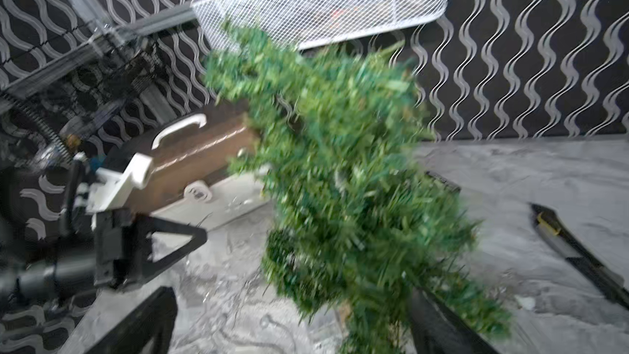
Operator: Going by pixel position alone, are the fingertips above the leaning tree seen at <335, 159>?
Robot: No.
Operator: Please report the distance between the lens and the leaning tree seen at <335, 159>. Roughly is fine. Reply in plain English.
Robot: It's 169mm away.
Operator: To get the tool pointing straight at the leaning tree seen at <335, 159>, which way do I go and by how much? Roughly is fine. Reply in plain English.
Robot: Approximately 26mm to the right and 14mm up.
